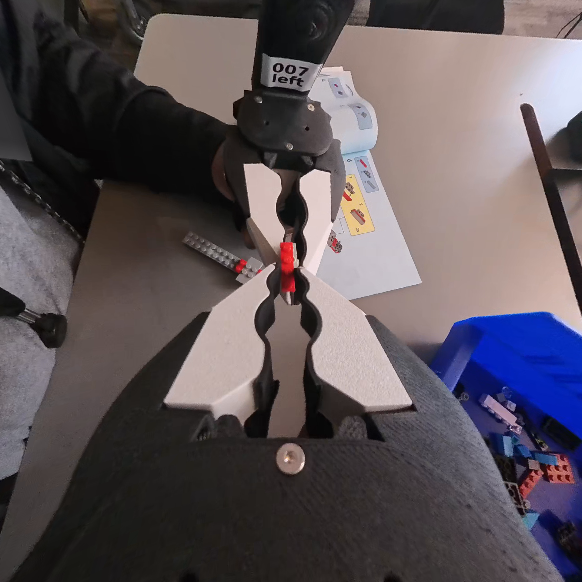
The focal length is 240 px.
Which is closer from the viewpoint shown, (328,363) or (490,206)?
(328,363)

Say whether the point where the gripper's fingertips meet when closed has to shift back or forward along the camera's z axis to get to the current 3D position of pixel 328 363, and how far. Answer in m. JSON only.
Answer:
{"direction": "back", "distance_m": 0.077}

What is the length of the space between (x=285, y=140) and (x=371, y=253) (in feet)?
0.55

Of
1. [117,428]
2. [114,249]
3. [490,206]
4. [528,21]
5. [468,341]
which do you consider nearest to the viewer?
[117,428]

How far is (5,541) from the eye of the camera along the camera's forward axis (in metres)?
0.21

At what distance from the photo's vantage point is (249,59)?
37.6 centimetres

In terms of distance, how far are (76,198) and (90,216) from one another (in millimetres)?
28

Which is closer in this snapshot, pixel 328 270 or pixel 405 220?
pixel 328 270

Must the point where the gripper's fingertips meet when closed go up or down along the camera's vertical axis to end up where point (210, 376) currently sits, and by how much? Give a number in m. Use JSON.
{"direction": "down", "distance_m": 0.040}

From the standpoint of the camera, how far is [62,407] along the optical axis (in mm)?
239

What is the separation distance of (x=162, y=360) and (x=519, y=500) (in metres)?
0.32

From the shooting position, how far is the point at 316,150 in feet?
0.60

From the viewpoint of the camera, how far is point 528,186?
32.9 cm

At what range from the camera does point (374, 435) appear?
6.1 cm

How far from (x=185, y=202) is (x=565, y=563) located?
0.52 metres

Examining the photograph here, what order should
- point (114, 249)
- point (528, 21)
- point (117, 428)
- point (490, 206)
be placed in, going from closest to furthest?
point (117, 428)
point (114, 249)
point (490, 206)
point (528, 21)

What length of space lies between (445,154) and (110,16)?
2.34 metres

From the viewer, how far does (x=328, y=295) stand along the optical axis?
10.8 centimetres

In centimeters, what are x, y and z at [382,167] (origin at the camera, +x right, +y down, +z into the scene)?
(12.3, -16.7, 32.9)

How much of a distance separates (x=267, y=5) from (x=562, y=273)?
0.40 m

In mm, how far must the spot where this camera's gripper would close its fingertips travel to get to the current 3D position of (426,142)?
333

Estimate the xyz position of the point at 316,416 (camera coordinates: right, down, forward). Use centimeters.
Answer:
(2.5, 12.5, 24.4)

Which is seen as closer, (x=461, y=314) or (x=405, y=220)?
(x=461, y=314)

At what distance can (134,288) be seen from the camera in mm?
274

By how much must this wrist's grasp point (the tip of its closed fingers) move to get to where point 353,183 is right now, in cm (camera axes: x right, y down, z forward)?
(8.3, -12.7, 16.7)

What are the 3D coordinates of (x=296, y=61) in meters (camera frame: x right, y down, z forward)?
(0.003, -0.148, 0.157)

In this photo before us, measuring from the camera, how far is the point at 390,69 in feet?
1.24
